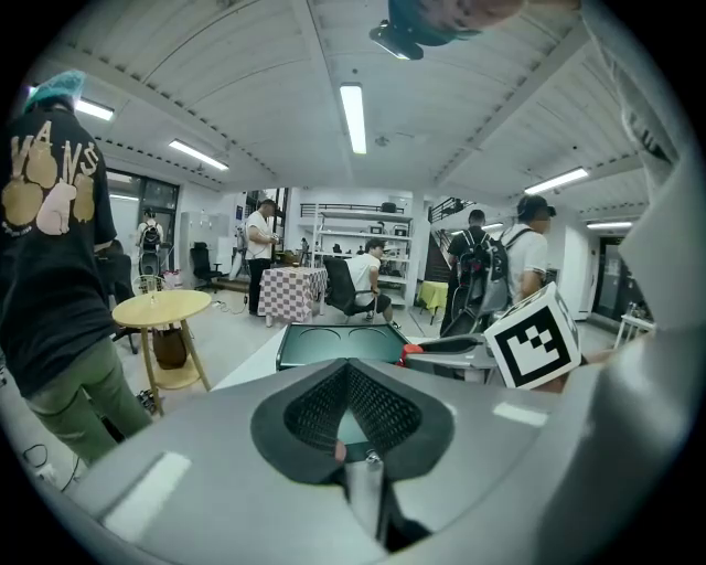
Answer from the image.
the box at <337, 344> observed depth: 0.318m
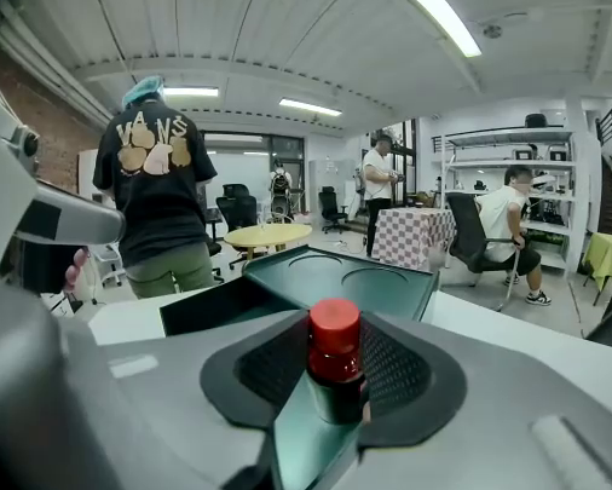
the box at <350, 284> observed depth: 0.222m
